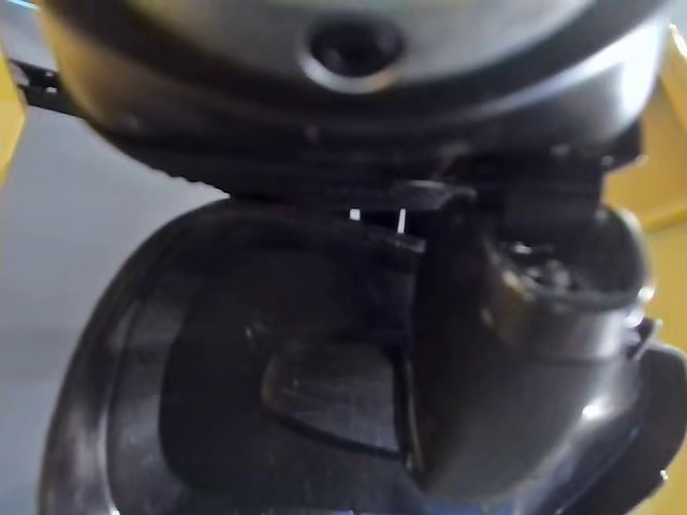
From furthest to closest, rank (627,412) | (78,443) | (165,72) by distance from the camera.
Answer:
(627,412) > (78,443) > (165,72)

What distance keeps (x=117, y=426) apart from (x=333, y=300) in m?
0.061

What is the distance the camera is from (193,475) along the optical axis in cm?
9.1

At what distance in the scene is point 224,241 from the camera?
0.079 m

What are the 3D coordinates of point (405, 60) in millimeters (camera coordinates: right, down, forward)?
(7, -31, 47)

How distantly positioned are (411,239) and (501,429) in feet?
0.150

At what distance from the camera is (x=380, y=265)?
8.4 cm

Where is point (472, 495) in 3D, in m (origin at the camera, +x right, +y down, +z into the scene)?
(0.026, 0.050, 0.072)

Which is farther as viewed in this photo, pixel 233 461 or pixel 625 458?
pixel 625 458

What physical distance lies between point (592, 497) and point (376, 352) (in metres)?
0.125

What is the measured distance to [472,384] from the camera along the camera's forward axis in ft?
0.208

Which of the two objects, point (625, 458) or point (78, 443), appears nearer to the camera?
point (78, 443)

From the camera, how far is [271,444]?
98 millimetres

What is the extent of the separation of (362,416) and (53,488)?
0.247 feet

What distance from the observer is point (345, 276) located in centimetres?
8.5

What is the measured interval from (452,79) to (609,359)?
0.052 meters

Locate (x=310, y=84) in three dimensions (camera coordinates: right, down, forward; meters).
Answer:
(-0.007, -0.028, 0.048)

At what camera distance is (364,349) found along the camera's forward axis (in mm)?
91

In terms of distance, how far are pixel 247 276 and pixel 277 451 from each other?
56 millimetres

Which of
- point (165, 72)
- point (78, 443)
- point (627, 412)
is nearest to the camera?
point (165, 72)

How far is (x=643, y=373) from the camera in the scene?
12.0 centimetres

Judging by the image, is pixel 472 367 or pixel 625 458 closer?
pixel 472 367

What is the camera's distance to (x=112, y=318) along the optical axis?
73 millimetres
